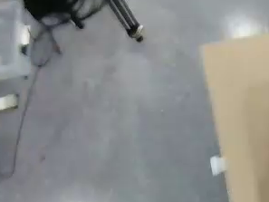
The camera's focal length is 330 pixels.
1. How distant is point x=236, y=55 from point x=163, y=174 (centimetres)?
Approximately 92.6 cm
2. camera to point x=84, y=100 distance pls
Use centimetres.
Approximately 146.2 cm
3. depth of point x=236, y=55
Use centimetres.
Approximately 45.3 cm
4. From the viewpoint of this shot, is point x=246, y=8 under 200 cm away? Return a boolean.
True
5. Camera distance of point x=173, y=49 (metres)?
Approximately 1.415 m
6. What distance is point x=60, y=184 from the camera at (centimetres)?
Approximately 140.4 cm
